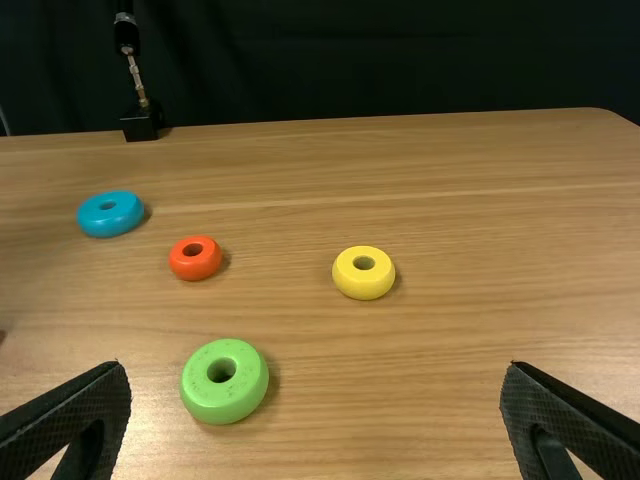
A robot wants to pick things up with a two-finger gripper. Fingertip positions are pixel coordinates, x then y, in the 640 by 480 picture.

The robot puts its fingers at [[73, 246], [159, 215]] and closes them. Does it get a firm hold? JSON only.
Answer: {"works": false, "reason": "slips"}

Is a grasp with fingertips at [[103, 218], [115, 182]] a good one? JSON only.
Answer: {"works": false, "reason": "finger_hits_object"}

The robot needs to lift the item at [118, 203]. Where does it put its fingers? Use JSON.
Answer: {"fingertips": [[70, 233], [153, 205]]}

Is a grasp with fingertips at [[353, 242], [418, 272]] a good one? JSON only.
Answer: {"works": false, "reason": "misses"}

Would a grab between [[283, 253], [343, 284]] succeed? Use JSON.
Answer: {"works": false, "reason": "finger_hits_object"}

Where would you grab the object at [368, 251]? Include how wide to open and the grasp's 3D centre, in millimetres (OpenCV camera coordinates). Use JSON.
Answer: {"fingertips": [[319, 276], [406, 282]], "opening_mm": 69, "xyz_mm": [39, 30, 311]}

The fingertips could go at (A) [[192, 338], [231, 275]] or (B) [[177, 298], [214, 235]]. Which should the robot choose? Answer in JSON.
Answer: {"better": "B", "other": "misses"}

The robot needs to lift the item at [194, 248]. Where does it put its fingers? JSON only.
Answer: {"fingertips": [[159, 275], [234, 253]]}

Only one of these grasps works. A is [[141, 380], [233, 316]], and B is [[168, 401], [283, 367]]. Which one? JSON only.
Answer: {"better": "B", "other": "misses"}

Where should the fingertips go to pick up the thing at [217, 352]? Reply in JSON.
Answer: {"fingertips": [[167, 413], [283, 364]]}

